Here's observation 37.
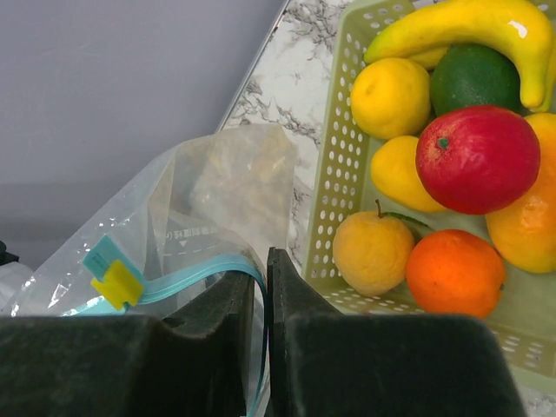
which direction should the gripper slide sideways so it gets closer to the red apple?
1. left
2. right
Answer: 2
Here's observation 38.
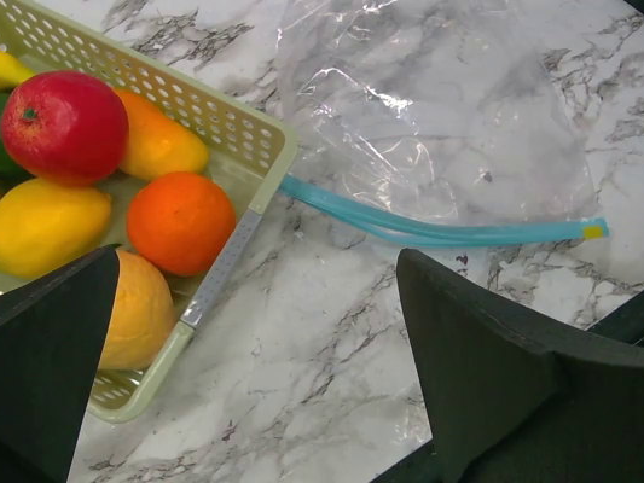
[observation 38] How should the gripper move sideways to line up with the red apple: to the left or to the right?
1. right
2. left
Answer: 2
